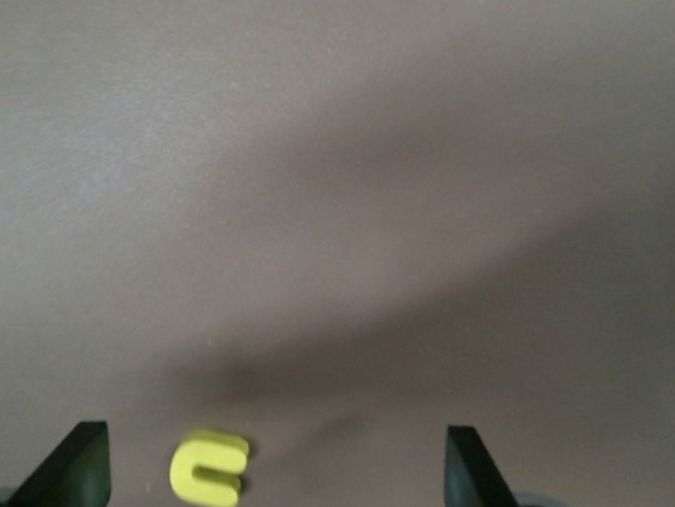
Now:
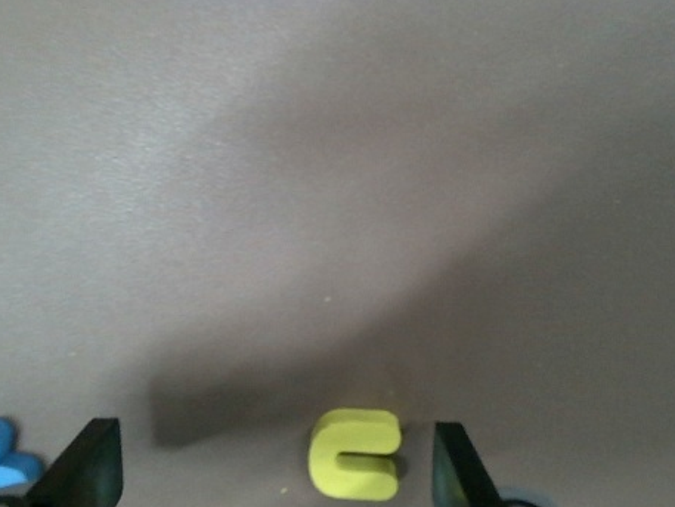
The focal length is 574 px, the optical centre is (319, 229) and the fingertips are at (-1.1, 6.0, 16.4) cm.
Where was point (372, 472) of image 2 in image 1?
[220, 486]
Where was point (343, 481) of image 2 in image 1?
[195, 489]
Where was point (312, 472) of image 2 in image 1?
[172, 478]
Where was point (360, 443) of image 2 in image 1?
[213, 460]
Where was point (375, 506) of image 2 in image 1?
out of view
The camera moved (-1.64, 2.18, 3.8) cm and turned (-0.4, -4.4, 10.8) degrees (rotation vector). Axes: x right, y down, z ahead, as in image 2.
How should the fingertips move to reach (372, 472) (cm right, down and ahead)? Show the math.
Match in image 1: (220, 486)
Lens distortion: small
Corrected for the turn = (220, 486) rotated by (0.4, 4.4, -10.8) degrees = (314, 489)
Parallax in x = 314 - 372 = -58 px
Pixels from centre = 314 - 319 = -5 px
Depth = (focal length · move right - pixels from centre · move ahead) / parallax = (574 · (-1.64) - (-5) · 3.8) / (-58) = (-941.36 - (-19)) / (-58) = -922.36 / (-58) = 15.9 cm
Right of the camera = (x - centre x) · depth / focal length = (372 - 319) · 15.9 / 574 = 1.5 cm
Down from the camera = (y - centre y) · depth / focal length = (472 - 229) · 15.9 / 574 = 6.7 cm
Offset = (right, down, depth) - fingertips = (1.5, 6.7, 15.9) - (-1.1, 6.0, 16.4) = (2.6, 0.7, -0.5) cm
Between the fingers? maybe
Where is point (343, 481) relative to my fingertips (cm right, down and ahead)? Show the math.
Match in image 1: (195, 489)
Lens distortion: small
Corrected for the turn = (195, 489) rotated by (0.4, 4.4, -10.8) degrees = (290, 496)
Parallax in x = 290 - 343 = -53 px
Pixels from centre = 290 - 319 = -29 px
Depth = (focal length · move right - pixels from centre · move ahead) / parallax = (574 · (-1.64) - (-29) · 3.8) / (-53) = (-941.36 - (-110.2)) / (-53) = -831.16 / (-53) = 15.7 cm
Right of the camera = (x - centre x) · depth / focal length = (343 - 319) · 15.7 / 574 = 0.7 cm
Down from the camera = (y - centre y) · depth / focal length = (481 - 229) · 15.7 / 574 = 6.9 cm
Offset = (right, down, depth) - fingertips = (0.7, 6.9, 15.7) - (-1.1, 6.0, 16.4) = (1.8, 0.9, -0.7) cm
Between the fingers? yes
